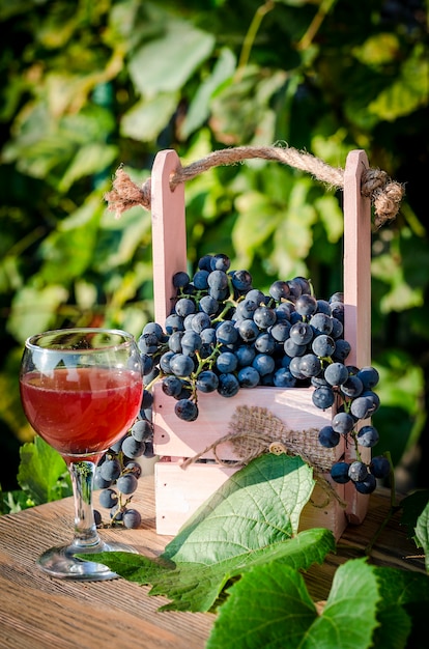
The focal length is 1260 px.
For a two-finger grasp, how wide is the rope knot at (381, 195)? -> approx. 0.027 m
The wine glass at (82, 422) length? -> approx. 0.151 m
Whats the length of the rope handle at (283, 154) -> approx. 0.195 m
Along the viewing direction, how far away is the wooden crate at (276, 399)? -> approx. 0.802 m
